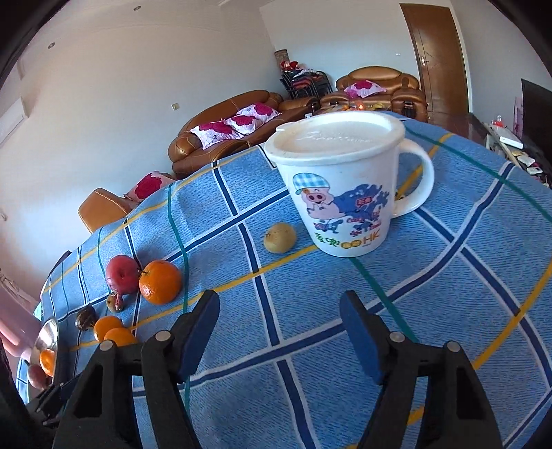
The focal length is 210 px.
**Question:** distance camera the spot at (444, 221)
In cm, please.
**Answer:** Roughly 13.2 cm.

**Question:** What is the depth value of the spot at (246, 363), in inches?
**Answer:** Somewhere near 4.9 in.

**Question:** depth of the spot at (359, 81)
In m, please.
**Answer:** Depth: 2.378 m.

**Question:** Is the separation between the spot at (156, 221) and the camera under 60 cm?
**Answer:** Yes

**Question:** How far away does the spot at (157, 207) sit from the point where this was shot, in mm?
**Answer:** Close to 254 mm.

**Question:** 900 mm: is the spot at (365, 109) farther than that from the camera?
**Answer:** Yes

